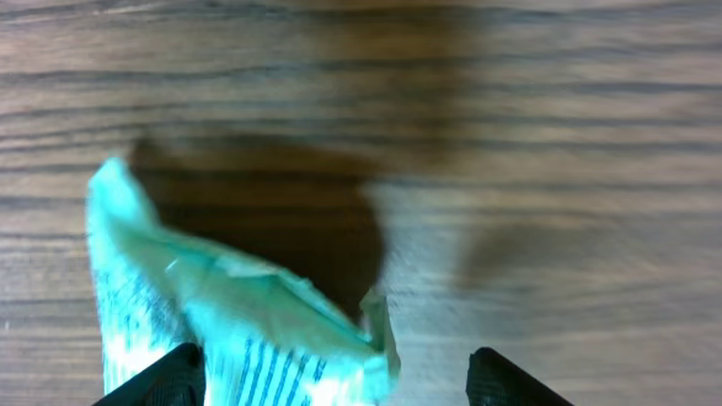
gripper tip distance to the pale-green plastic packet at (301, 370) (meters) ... 0.010
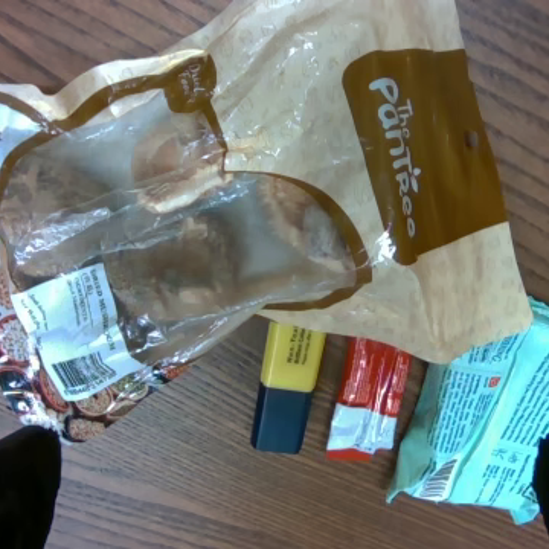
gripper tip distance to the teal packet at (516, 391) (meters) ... 0.150
